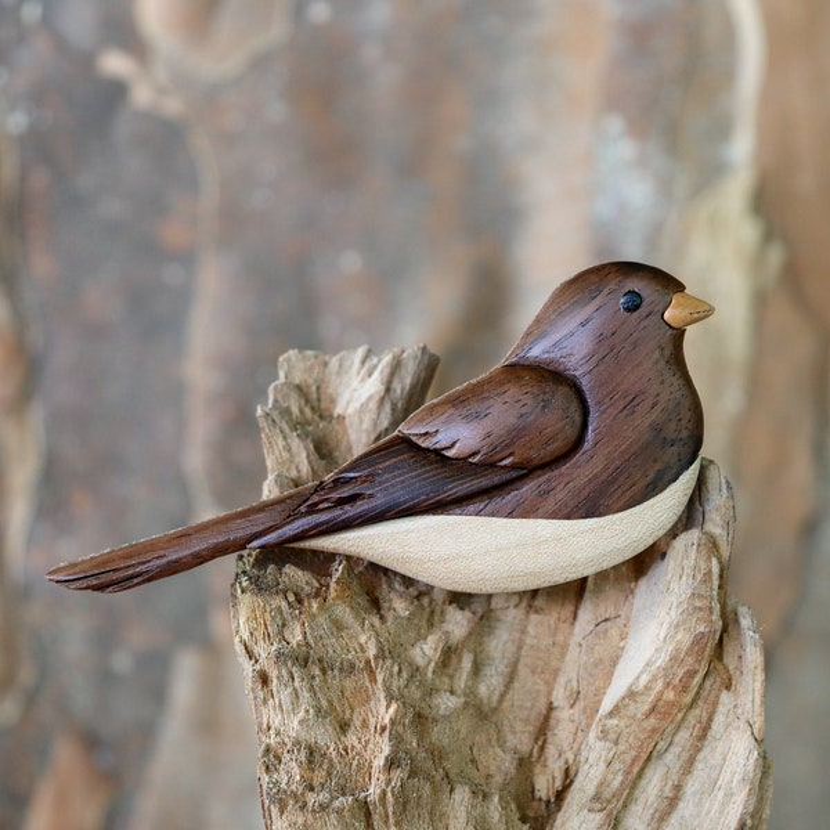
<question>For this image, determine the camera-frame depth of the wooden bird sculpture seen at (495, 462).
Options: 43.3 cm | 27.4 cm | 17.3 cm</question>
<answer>17.3 cm</answer>
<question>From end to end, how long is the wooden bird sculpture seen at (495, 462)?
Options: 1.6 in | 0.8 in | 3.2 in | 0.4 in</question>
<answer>3.2 in</answer>
